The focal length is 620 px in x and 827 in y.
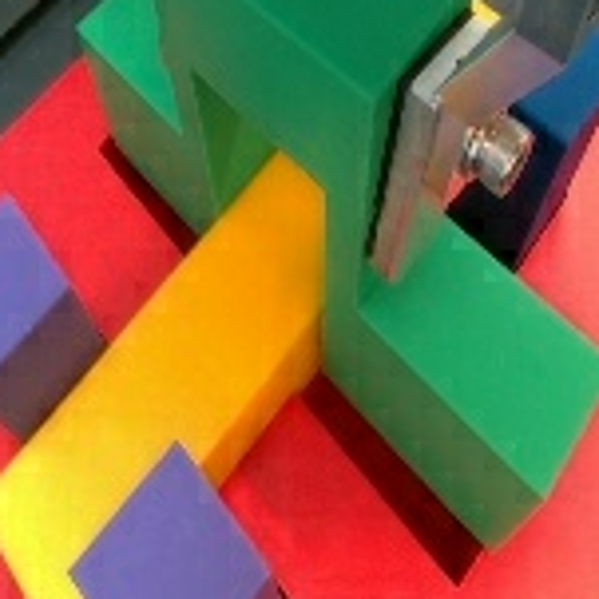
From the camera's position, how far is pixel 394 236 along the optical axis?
134 mm

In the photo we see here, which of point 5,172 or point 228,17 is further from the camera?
point 5,172

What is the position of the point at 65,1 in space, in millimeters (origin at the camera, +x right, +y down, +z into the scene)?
(-129, -123, 326)

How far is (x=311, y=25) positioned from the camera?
0.369ft

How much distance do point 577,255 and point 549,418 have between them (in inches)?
3.02

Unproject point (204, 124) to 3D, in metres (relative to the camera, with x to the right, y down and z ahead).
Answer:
(-0.026, -0.036, 0.166)

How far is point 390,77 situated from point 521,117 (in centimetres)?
6.8

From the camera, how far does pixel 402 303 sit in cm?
15.8

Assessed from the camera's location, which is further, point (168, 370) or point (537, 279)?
point (537, 279)

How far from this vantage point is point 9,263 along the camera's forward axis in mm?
149

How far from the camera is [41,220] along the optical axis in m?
0.217

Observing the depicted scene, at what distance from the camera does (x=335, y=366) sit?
0.190m

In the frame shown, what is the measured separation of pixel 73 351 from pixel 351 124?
0.303 ft

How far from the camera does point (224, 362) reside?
0.168 m

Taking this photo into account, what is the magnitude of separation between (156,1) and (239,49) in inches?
1.17

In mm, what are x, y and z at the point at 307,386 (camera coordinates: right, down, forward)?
(2, 21, 203)

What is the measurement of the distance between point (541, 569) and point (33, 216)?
0.184 metres

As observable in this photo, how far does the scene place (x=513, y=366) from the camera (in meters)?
0.150

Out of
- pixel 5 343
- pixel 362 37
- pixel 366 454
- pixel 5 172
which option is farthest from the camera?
pixel 5 172

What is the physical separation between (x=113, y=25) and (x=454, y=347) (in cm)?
12.9

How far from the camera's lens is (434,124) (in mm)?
109

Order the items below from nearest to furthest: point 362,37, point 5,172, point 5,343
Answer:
point 362,37 < point 5,343 < point 5,172

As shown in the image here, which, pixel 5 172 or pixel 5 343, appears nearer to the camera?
pixel 5 343
